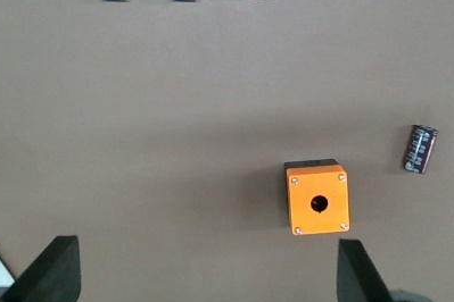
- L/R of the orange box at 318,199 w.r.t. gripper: right
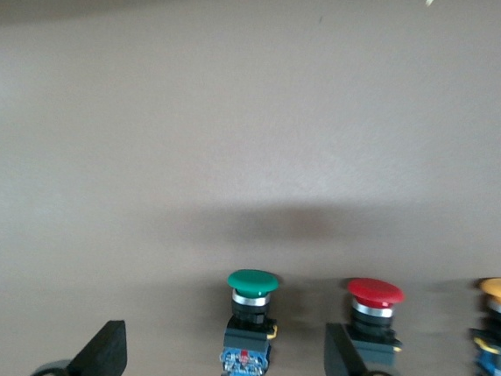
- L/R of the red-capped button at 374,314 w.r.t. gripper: right
